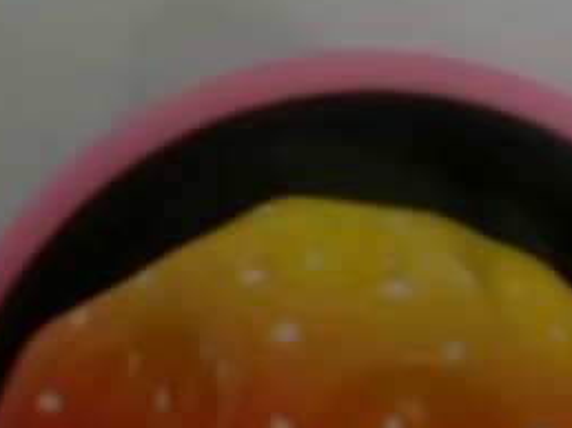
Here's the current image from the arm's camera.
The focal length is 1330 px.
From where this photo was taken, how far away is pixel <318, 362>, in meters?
0.093 m or so.

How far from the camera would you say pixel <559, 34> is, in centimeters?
Around 16.6 cm.

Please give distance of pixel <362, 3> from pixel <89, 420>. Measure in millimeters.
It's about 84 mm.

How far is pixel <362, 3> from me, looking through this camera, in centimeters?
The depth is 16.4 cm.

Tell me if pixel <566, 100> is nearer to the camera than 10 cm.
no

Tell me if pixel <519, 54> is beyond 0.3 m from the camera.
no

